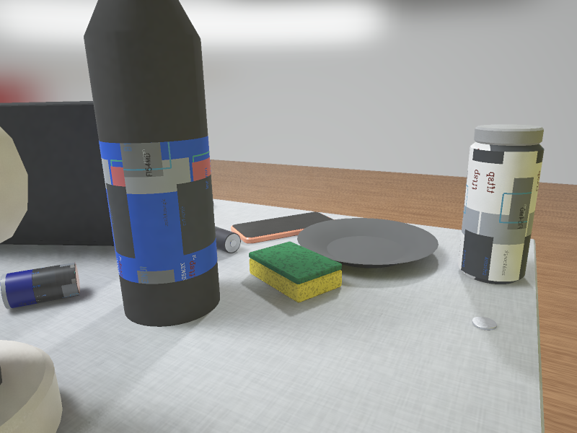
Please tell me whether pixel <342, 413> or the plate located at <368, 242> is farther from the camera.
the plate located at <368, 242>
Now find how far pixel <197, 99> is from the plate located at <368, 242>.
29.4 cm or so.
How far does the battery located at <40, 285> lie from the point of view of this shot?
Roughly 38.4 cm from the viewpoint.
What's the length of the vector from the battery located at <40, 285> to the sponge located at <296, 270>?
~23.8 cm
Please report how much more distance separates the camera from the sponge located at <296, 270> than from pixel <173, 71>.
It's 9.1 cm farther away.
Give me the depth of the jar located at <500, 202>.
I'd say 38.9 cm.
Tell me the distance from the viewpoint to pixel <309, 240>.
It's 51.3 cm away.
